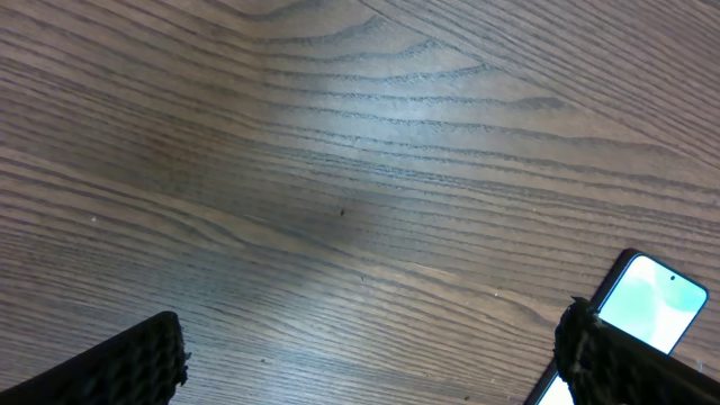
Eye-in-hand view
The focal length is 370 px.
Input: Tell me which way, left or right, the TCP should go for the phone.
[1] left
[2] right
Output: 2
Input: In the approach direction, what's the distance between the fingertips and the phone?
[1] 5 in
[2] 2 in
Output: 1
